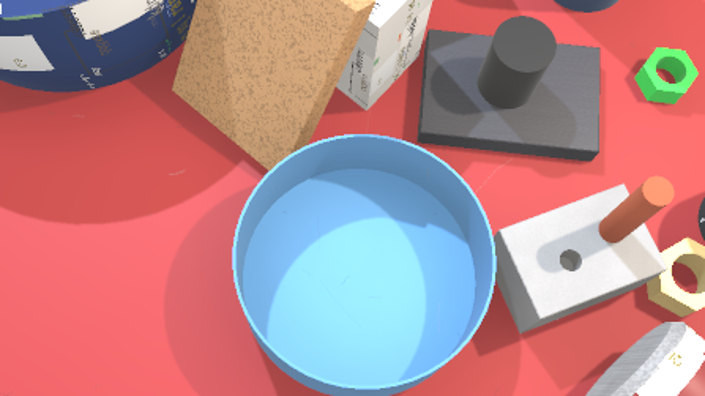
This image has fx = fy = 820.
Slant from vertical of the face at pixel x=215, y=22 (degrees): 30
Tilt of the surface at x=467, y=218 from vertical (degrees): 0
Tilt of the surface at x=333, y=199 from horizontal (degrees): 0
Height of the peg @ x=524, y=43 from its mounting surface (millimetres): 40
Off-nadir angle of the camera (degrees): 20
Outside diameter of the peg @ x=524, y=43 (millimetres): 31
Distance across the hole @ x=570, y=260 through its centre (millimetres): 10
